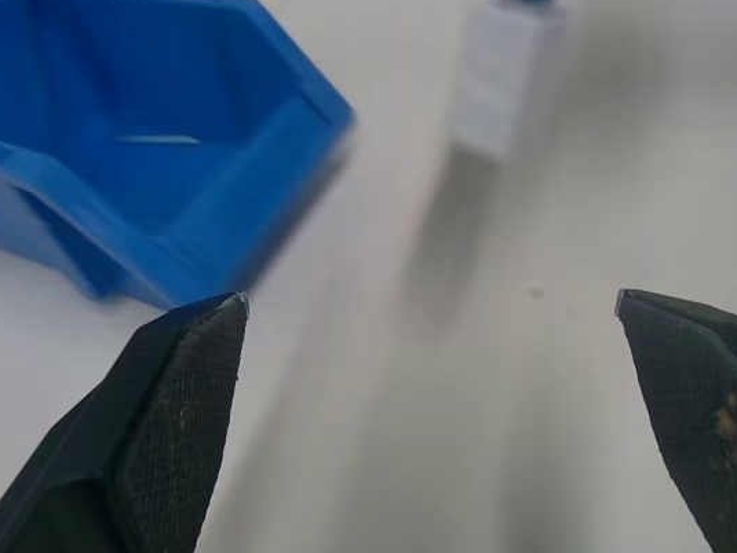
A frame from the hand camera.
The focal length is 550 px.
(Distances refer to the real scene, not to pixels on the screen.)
How far is the point at x=138, y=135 to the point at x=371, y=469? Use a full sentence.
Measured in 3D, the distance from the point at x=138, y=135 to the point at x=371, y=469 is 22.0cm.
Estimate how far from the lens the point at x=65, y=213 is. Use a full sentence.
The camera depth at the point at x=65, y=213 is 17.1cm.
Work out how far the point at x=68, y=243 is from the point at x=65, y=213. Use a full sentence.
A string stretched from the point at x=68, y=243 to the point at x=65, y=213 would measure 3.4cm.
For this image, determine the depth of the point at x=138, y=135. Use a full sentence.
The range from the camera to the point at x=138, y=135 is 29.2cm.
What's the distance to the point at x=68, y=243 from the camera position? Use a full sentence.
The distance from the camera to the point at x=68, y=243 is 20.1cm.
